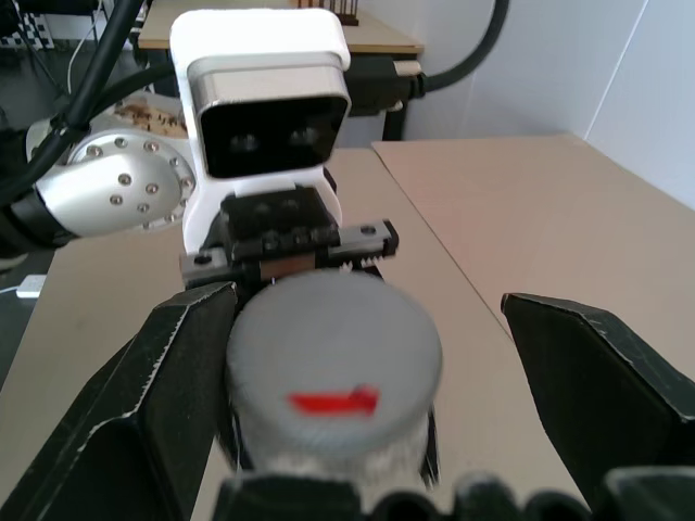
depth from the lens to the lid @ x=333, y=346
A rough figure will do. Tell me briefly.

Approximately 10 centimetres.

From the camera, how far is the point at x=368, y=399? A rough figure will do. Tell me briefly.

It's 9 centimetres away.

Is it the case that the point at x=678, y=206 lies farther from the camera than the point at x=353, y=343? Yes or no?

Yes.

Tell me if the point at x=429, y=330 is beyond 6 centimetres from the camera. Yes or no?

Yes.

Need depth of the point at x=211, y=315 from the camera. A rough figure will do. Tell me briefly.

I'd say 8 centimetres.

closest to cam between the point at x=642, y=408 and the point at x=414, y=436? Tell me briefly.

Closer: the point at x=642, y=408

